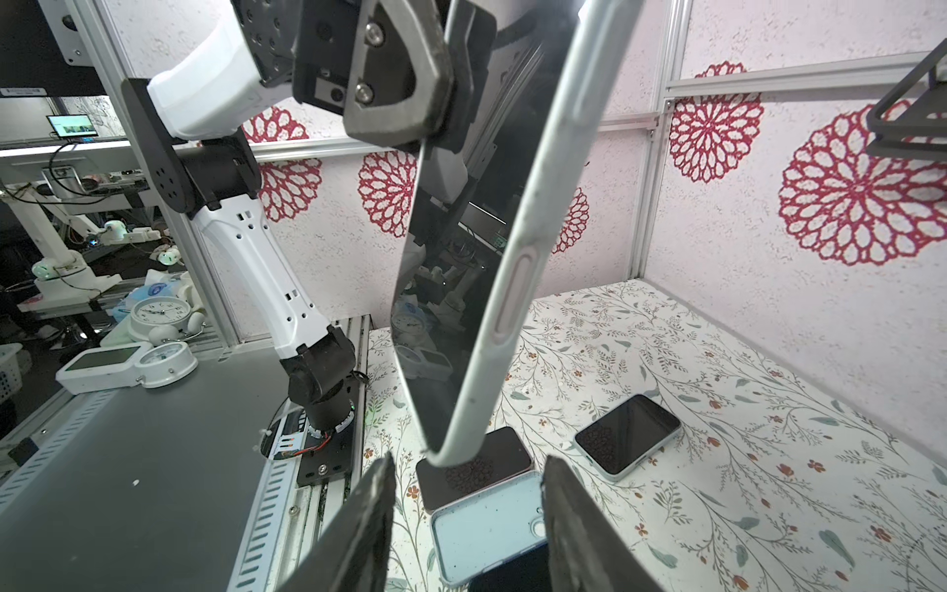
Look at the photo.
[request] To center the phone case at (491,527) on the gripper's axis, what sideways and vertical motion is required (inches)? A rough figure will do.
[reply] Shift 1in right and 12in down.
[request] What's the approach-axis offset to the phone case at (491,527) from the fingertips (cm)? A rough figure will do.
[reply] 16cm forward.
